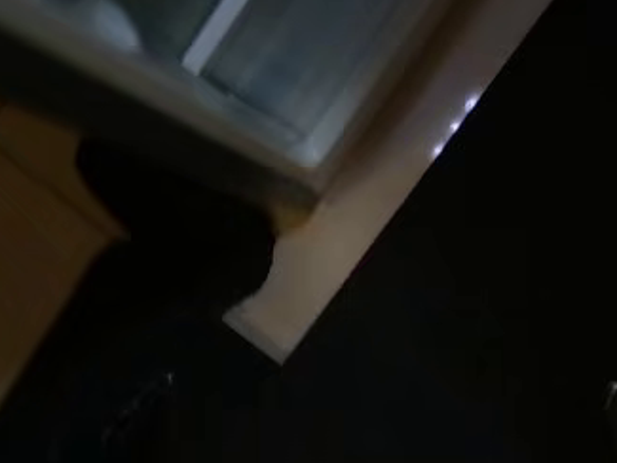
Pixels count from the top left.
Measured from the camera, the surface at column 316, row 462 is 0.737 m away.
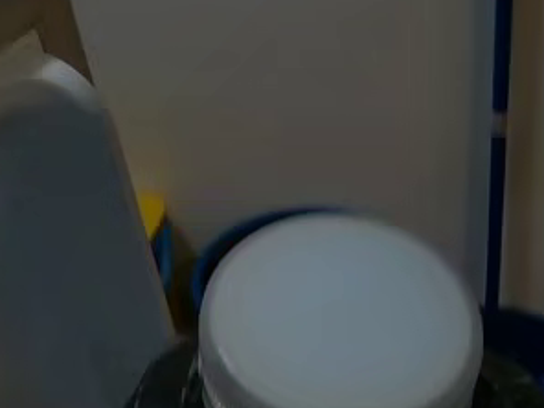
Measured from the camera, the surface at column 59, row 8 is 0.350 m away.
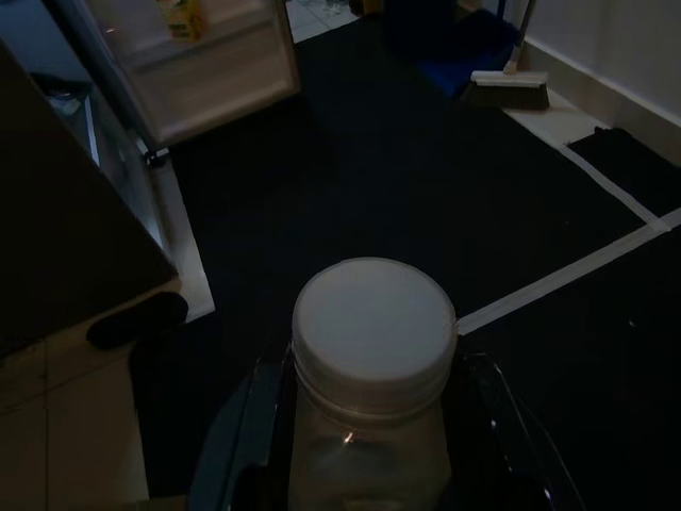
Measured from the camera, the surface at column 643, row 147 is 1.155 m away.
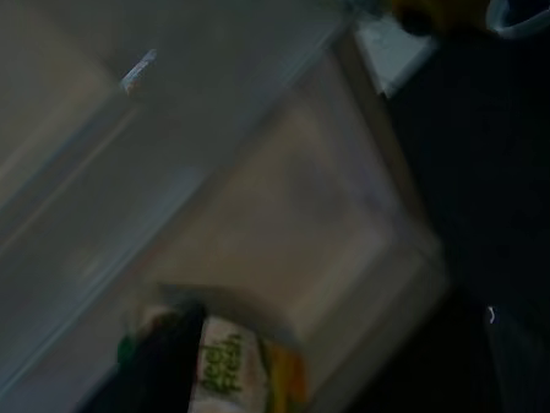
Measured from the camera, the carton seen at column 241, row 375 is 0.437 m away.
